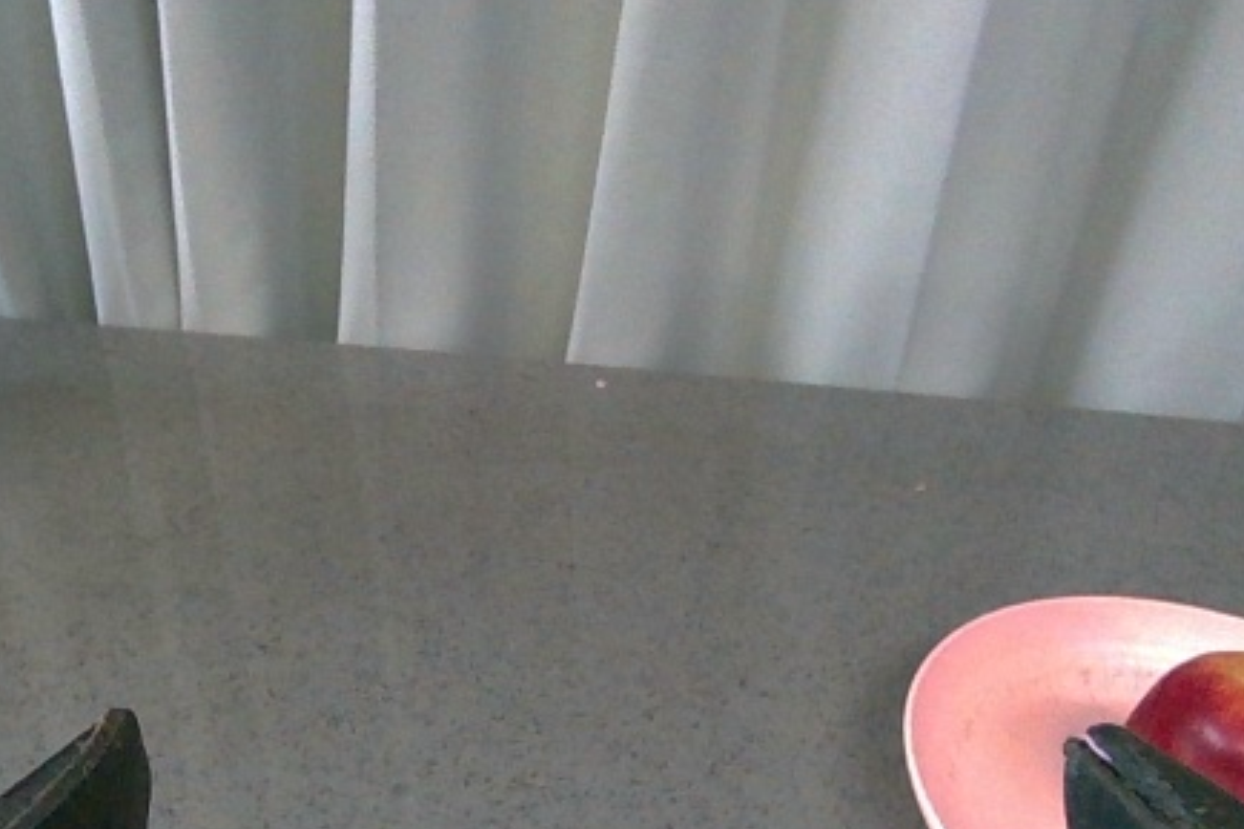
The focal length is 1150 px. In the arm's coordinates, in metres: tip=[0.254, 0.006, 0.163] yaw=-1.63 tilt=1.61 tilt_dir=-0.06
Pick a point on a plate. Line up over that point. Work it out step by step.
Plate: pixel (1024, 675)
Where the gripper would land: below the picture
Gap right in the picture ≈ 0.217 m
Gap up in the picture ≈ 0.298 m
Picture right, in the arm's axes = (cos(yaw), sin(yaw)) = (cos(-1.63), sin(-1.63)) = (-0.059, -0.998)
Picture up, in the arm's axes = (-sin(yaw), cos(yaw)) = (0.998, -0.059)
Move = gap right × picture right + gap up × picture up = 0.217 × (-0.059, -0.998) + 0.298 × (0.998, -0.059) = (0.285, -0.234) m
Target = tip + move = (0.254, 0.006) + (0.285, -0.234) = (0.539, -0.228) m
Length of the move = √(0.285² + (-0.234)²) = 0.369 m
Lined up already (within 0.02 m)? 0.369 ≥ 0.02, so no
